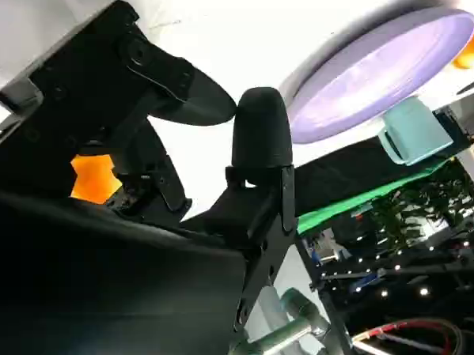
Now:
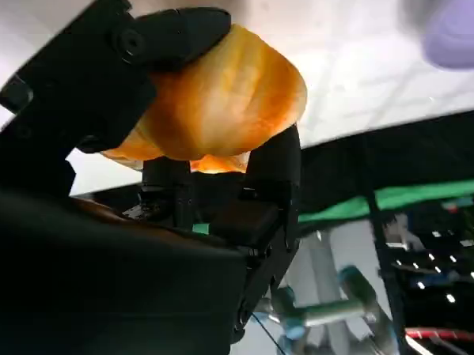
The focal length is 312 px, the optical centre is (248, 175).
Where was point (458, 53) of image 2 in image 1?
[311, 133]
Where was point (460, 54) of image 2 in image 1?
[313, 133]
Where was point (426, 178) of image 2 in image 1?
[328, 199]
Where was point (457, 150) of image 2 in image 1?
[345, 173]
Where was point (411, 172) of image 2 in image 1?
[316, 198]
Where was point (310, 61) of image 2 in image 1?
[221, 152]
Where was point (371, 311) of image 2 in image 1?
[317, 325]
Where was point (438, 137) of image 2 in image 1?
[329, 166]
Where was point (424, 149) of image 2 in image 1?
[321, 177]
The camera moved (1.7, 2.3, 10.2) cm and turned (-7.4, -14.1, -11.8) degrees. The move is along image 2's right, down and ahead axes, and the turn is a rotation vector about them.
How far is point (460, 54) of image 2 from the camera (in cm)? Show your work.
In image 1: (313, 133)
Lens distortion: small
Corrected for the turn = (313, 133) rotated by (7.4, 14.1, 11.8) degrees = (415, 110)
Shift in y = 110 − 54 = 56 px
Pixels from centre = 110 − 175 = -65 px
Depth = (focal length × move down − pixels from centre × move ahead) / shift = (312 × 2.3 − (-65) × 10.2) / 56 = (717.6 − (-663)) / 56 = 1380.6 / 56 = 24.7 cm
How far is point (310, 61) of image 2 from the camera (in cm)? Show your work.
In image 1: (221, 152)
Lens distortion: small
Corrected for the turn = (221, 152) rotated by (7.4, 14.1, 11.8) degrees = (308, 113)
Shift in y = 113 − 61 = 52 px
Pixels from centre = 113 − 175 = -62 px
Depth = (focal length × move down − pixels from centre × move ahead) / shift = (312 × 2.3 − (-62) × 10.2) / 52 = (717.6 − (-632.4)) / 52 = 1350 / 52 = 26.0 cm
